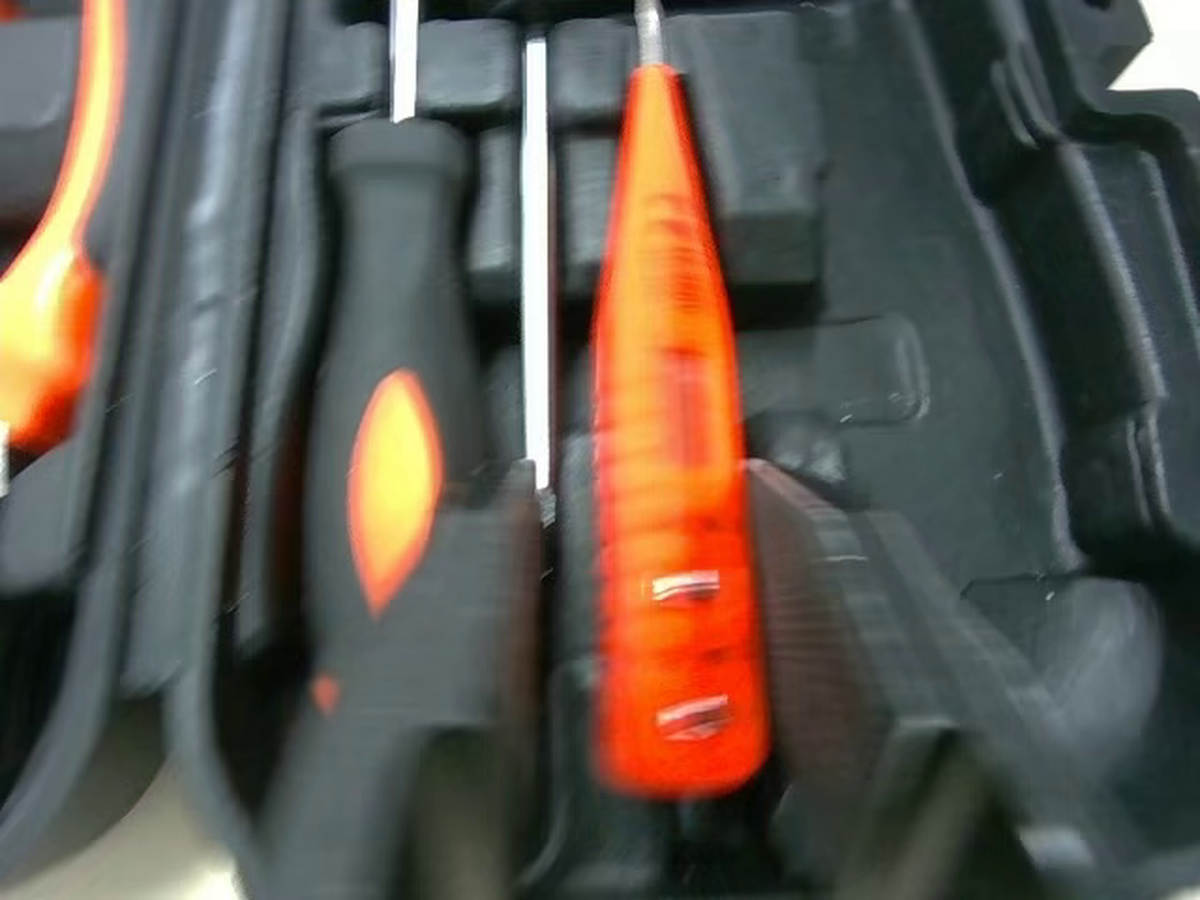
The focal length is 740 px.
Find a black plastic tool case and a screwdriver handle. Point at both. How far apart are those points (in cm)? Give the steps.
Black plastic tool case: pixel (960, 224), depth ≈ 13.1 cm
Screwdriver handle: pixel (398, 413), depth ≈ 10.4 cm
Gap across the image ≈ 10.0 cm
Depth gap = 13.1 − 10.4 = 2.7 cm
Straight-line distance = √(gap across the image² + depth gap²) = √(10.0² + 2.7²) = 10.4 cm
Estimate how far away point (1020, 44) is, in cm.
12.1
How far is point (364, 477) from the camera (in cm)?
10.2
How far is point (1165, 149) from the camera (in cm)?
11.1
